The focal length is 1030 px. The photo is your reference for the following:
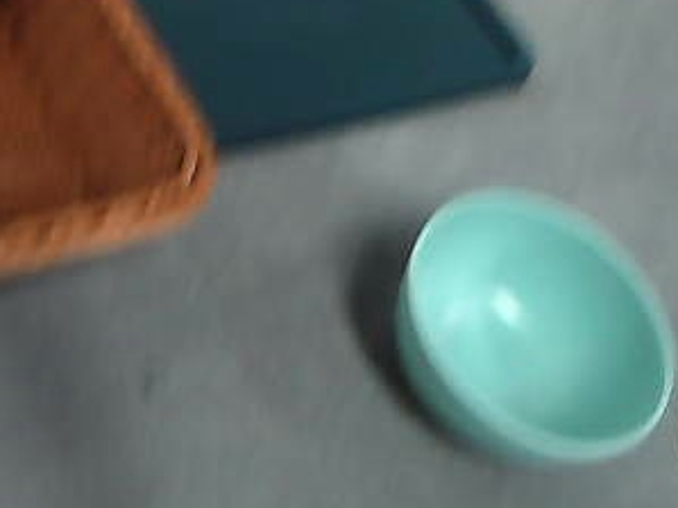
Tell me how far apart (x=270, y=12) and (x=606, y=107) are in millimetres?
213

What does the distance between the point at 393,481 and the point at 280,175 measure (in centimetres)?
15.3

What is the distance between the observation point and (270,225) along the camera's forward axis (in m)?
0.476

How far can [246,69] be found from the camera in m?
0.519

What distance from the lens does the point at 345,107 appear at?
20.91 inches

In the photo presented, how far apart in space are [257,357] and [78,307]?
0.077 metres

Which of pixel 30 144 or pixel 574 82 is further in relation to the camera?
pixel 574 82

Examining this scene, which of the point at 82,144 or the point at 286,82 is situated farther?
the point at 286,82

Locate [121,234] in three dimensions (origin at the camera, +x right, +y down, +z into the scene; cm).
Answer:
(-7.9, -0.7, 37.2)

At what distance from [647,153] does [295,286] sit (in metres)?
0.258

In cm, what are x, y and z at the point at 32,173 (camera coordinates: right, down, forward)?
(-13.0, -3.4, 43.1)

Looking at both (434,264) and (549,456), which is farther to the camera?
(434,264)

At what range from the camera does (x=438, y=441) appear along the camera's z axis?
0.448 m

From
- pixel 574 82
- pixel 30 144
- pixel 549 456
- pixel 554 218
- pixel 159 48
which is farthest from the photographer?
pixel 574 82

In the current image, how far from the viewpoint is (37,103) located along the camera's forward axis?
17.70 inches

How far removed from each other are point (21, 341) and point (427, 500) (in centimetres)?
17.4

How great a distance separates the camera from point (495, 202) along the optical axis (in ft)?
1.523

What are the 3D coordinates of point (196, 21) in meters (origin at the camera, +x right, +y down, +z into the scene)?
(-0.074, -0.121, 0.524)

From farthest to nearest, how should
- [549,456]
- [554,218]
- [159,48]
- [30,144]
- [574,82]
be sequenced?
[574,82], [159,48], [554,218], [30,144], [549,456]

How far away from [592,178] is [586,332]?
5.18 inches

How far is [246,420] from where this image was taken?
418mm

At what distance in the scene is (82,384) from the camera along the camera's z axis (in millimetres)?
400

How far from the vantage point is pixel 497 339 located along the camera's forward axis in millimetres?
482
